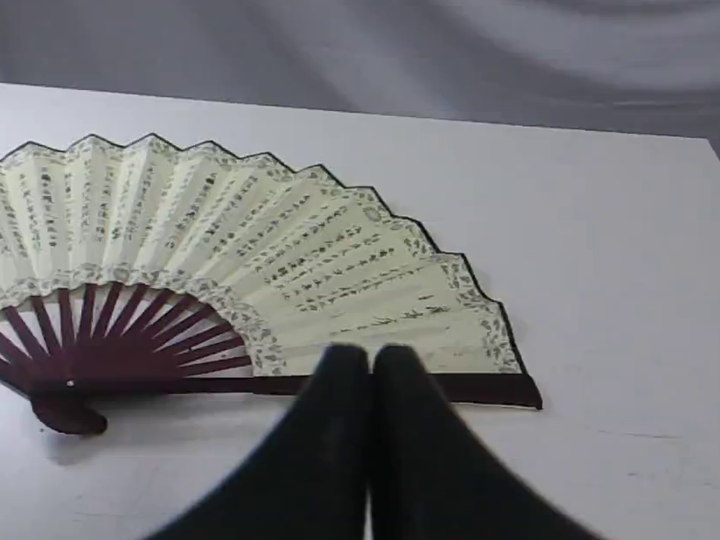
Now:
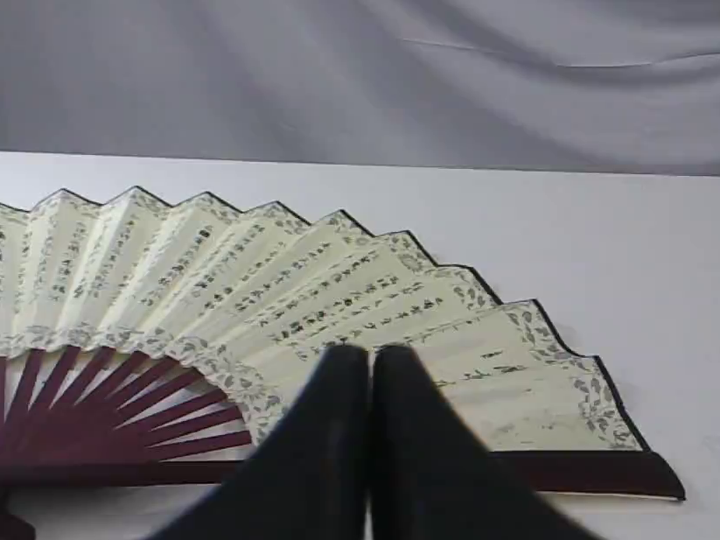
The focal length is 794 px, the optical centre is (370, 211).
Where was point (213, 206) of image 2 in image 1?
[216, 154]
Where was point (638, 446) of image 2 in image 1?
[518, 370]
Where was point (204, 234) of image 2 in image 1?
[209, 182]
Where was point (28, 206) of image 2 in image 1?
[62, 146]
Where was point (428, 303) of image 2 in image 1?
[382, 252]
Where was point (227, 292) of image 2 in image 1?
[230, 237]
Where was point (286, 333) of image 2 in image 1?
[275, 276]
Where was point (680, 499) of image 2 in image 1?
[538, 408]
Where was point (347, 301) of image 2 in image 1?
[322, 249]
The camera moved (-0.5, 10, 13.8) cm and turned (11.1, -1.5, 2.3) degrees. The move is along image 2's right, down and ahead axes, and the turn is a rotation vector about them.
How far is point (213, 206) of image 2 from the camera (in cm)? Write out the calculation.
In image 1: (216, 154)
Lens distortion: small
Corrected for the turn = (216, 154) rotated by (-11.1, 1.5, -2.3) degrees = (238, 314)
Parallax in y = 314 - 206 = 108 px
Pixels from centre = 314 - 211 = 103 px
Depth = (focal length * move down - pixels from centre * move ahead) / parallax = (794 * 10 - 103 * 13.8) / 108 = (7940 - 1421.4) / 108 = 6518.6 / 108 = 60.4 cm
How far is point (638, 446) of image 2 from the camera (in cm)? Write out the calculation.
In image 1: (518, 370)
Lens distortion: small
Corrected for the turn = (518, 370) rotated by (-11.1, 1.5, -2.3) degrees = (559, 533)
Parallax in y = 533 - 446 = 87 px
Pixels from centre = 533 - 211 = 322 px
Depth = (focal length * move down - pixels from centre * move ahead) / parallax = (794 * 10 - 322 * 13.8) / 87 = (7940 - 4443.6) / 87 = 3496.4 / 87 = 40.2 cm
